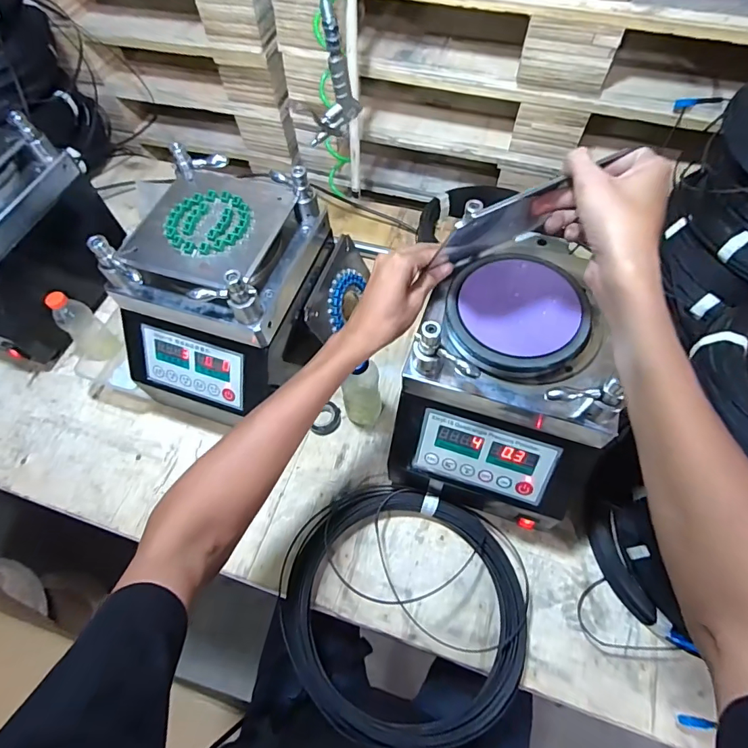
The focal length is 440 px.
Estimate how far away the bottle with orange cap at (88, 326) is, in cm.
71.8
